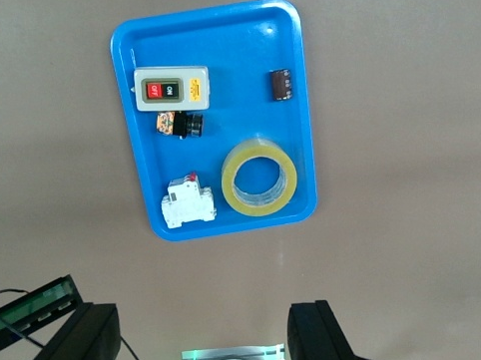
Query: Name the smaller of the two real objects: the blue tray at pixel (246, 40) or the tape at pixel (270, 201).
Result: tape
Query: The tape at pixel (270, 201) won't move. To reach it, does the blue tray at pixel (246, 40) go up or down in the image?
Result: down
